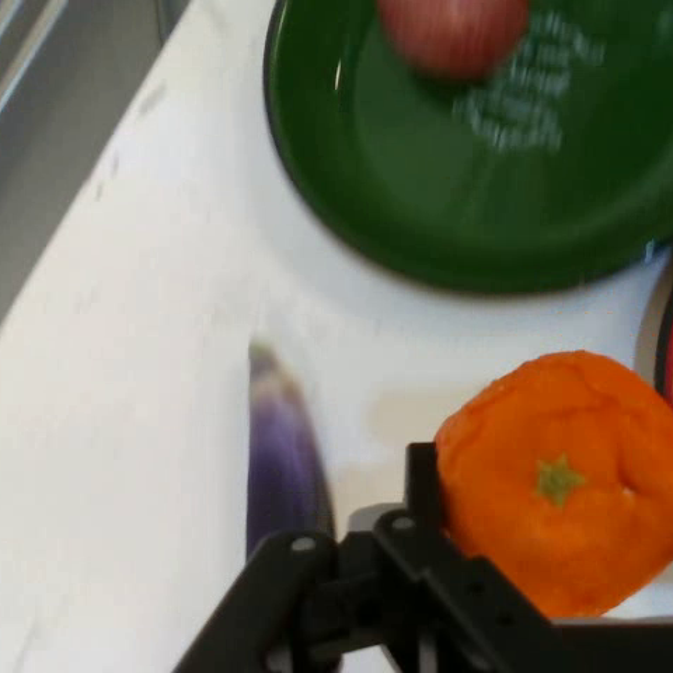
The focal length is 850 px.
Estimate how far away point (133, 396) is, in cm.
41.2
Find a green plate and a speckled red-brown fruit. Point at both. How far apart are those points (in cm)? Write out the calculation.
Green plate: at (540, 175), depth ~ 37.3 cm
Speckled red-brown fruit: at (450, 38), depth ~ 34.4 cm
Offset across the image ~ 6.4 cm
Depth offset = 37.3 - 34.4 = 2.9 cm
Straight-line distance = sqrt(offset across the image**2 + depth offset**2) = sqrt(6.4**2 + 2.9**2) = 7.0 cm
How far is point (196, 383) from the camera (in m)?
0.405
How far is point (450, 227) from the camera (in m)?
0.376
